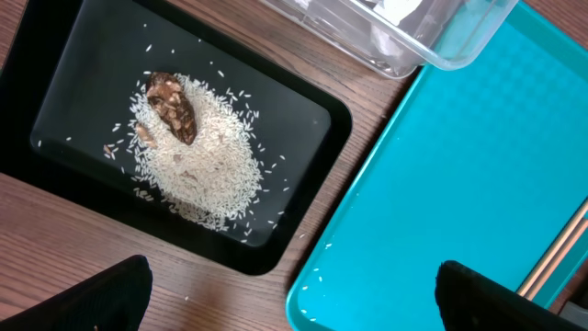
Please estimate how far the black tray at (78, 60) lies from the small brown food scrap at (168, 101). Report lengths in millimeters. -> 92 mm
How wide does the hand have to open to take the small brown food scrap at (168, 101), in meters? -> 0.028 m
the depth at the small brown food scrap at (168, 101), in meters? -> 0.258 m
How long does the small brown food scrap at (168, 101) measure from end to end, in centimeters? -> 6.5 cm
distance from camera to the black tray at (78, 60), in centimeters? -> 26.3 cm
